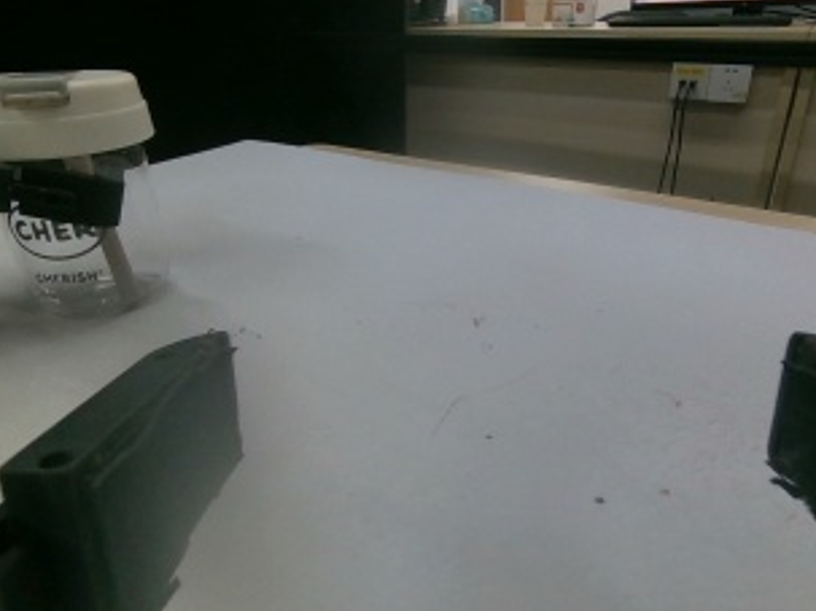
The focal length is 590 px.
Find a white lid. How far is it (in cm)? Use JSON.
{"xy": [22, 117], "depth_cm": 24.8}
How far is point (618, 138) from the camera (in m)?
1.50
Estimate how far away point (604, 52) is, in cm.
143.4
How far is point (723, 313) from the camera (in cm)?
29.6
